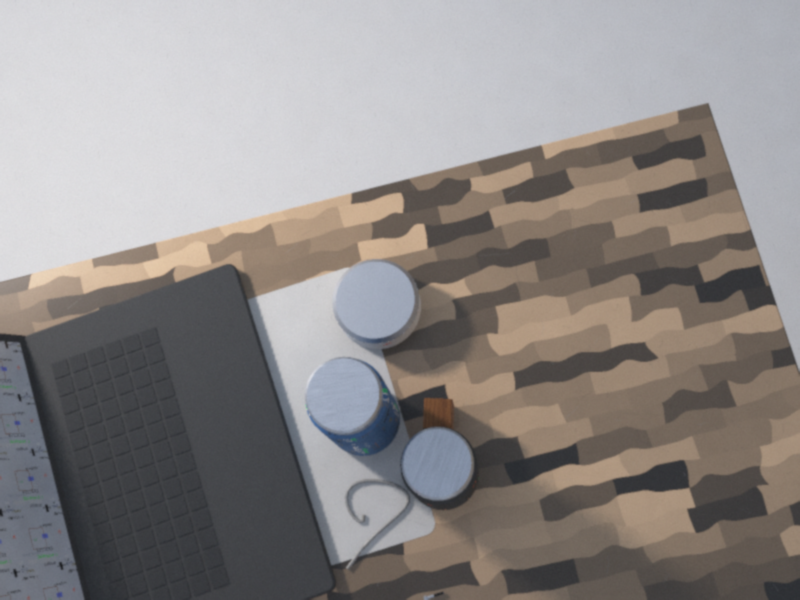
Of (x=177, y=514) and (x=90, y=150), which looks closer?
(x=177, y=514)

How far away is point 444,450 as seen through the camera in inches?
37.56

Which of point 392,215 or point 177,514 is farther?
point 392,215

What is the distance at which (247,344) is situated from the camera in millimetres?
1088

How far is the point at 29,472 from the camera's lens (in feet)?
3.407

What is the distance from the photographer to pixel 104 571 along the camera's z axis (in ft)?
3.421

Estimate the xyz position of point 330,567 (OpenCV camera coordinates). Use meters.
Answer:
(-0.065, 0.250, 1.027)

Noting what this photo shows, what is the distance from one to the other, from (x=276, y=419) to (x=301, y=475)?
0.196 ft

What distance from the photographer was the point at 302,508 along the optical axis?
104.2cm

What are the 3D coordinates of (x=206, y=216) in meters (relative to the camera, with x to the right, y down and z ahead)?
(-0.364, -0.157, 2.064)

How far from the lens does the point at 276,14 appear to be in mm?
2159

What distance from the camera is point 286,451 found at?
1057mm

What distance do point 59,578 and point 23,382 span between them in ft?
0.645

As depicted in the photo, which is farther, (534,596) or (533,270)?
(533,270)

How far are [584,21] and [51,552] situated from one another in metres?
1.483

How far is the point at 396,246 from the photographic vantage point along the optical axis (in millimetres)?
1112

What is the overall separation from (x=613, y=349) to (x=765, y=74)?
1.174 meters
